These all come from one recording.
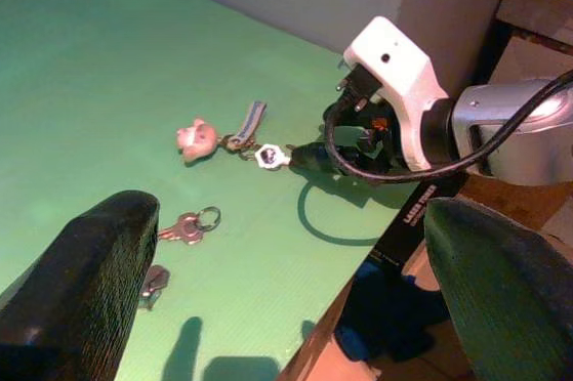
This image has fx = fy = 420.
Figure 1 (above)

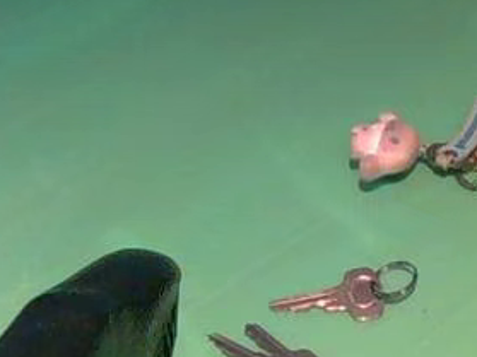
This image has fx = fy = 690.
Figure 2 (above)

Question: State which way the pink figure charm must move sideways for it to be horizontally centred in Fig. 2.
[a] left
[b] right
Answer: a

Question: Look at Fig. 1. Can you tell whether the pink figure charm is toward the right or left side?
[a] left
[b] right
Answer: a

